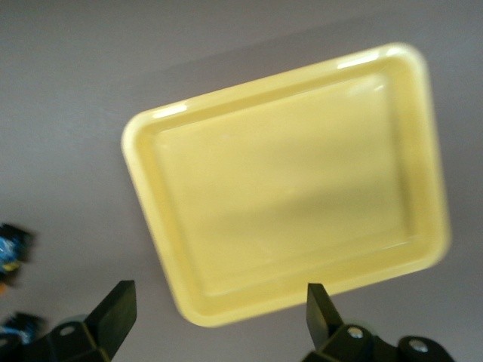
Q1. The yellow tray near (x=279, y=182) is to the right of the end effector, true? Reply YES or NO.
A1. YES

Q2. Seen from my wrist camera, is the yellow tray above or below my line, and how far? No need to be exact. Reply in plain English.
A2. Offset is 4 centimetres up.

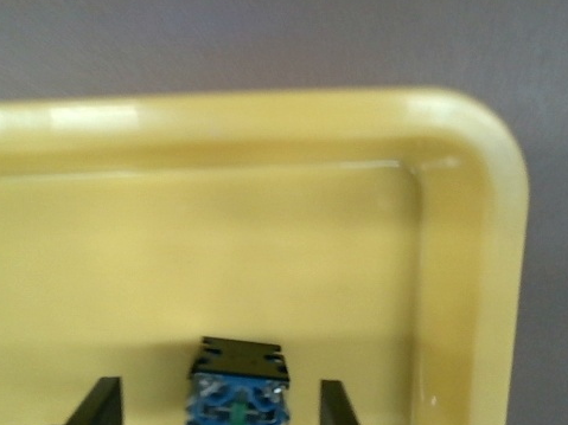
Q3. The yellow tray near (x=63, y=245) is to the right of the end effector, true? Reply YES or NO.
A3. NO

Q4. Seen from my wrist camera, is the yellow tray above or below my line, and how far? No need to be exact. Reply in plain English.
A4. Offset is 5 centimetres up.

